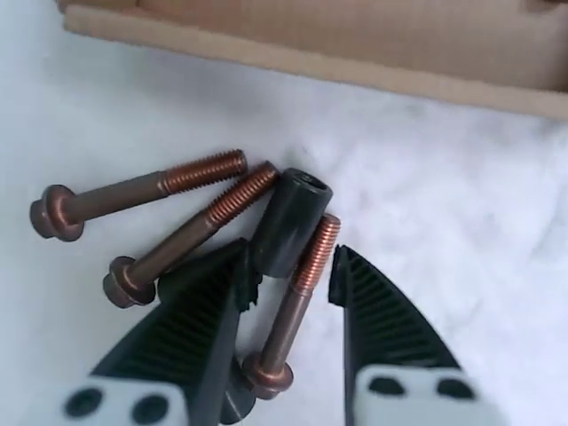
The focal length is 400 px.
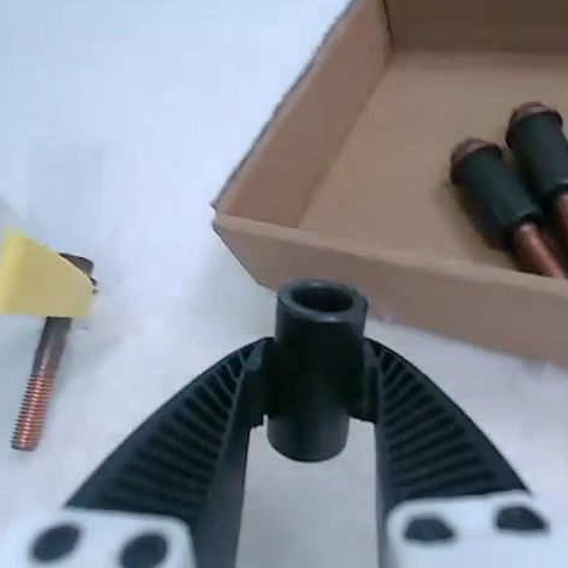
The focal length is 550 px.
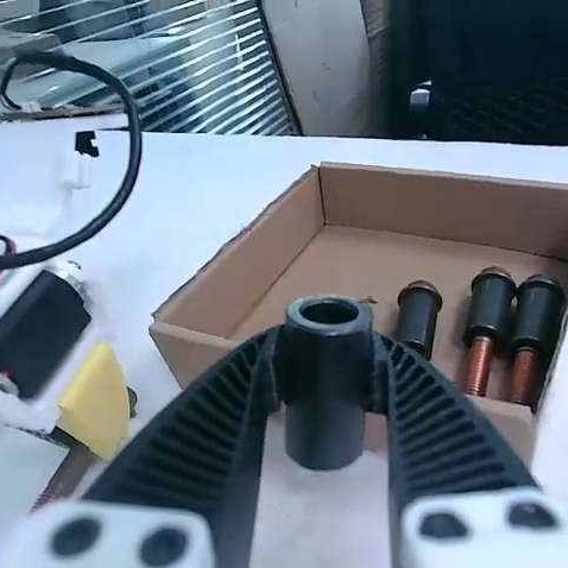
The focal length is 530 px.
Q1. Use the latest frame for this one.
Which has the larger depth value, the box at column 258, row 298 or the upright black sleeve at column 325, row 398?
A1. the box

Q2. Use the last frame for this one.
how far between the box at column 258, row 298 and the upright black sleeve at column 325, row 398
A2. It's about 6.5 inches.

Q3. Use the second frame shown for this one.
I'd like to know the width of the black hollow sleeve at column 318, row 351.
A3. It measures about 0.7 inches.

